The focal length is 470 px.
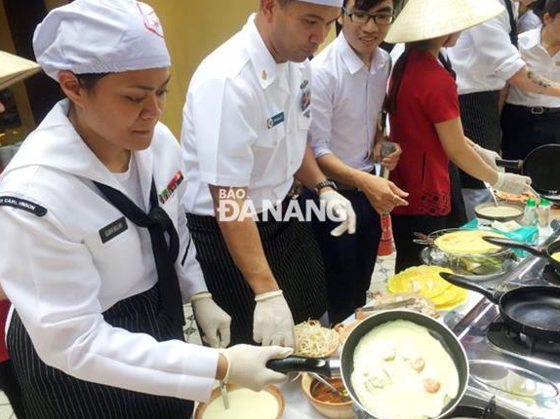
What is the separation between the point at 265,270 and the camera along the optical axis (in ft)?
4.51

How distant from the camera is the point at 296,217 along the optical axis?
1.74 metres

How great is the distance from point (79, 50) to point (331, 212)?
1072mm

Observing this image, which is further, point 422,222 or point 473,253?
point 422,222

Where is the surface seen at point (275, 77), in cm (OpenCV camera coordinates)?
(-1, -42, 147)

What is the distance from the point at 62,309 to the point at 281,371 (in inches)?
18.6

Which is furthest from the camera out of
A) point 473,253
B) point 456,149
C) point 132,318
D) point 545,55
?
point 545,55

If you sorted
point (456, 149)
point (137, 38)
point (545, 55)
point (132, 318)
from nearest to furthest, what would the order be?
1. point (137, 38)
2. point (132, 318)
3. point (456, 149)
4. point (545, 55)

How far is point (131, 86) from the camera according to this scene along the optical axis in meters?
0.92

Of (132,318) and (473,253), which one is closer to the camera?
(132,318)

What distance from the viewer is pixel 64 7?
885 millimetres

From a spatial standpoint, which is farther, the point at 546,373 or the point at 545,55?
the point at 545,55

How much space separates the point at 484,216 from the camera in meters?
1.97

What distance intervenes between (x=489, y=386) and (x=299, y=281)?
32.5 inches

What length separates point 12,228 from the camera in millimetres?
860

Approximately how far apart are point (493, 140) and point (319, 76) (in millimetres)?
1437

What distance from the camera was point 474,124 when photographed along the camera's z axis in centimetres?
280

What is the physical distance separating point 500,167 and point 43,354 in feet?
7.43

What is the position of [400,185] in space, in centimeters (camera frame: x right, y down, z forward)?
(55, -11, 211)

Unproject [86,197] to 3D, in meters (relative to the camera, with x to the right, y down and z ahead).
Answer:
(-0.40, -0.03, 0.97)

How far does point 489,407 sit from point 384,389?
0.67 ft

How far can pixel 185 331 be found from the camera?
2939 millimetres

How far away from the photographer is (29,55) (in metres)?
5.17
